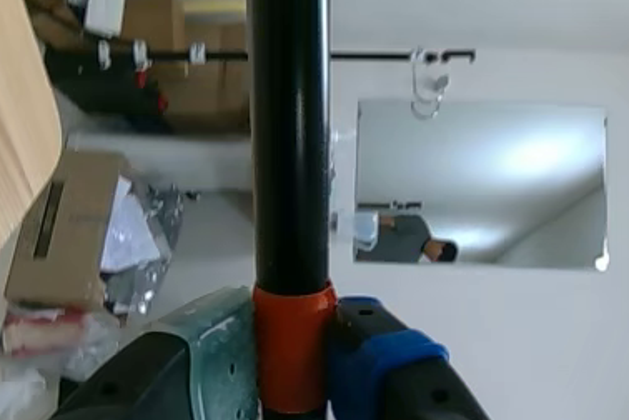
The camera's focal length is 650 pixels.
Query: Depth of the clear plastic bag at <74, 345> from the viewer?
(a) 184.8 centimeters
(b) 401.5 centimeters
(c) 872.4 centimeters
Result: a
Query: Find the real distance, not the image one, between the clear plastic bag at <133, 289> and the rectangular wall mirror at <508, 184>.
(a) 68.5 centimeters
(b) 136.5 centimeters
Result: b
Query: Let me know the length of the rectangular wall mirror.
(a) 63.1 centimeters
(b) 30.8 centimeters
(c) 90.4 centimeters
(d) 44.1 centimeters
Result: c
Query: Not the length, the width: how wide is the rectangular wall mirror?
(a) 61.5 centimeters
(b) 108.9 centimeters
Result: a
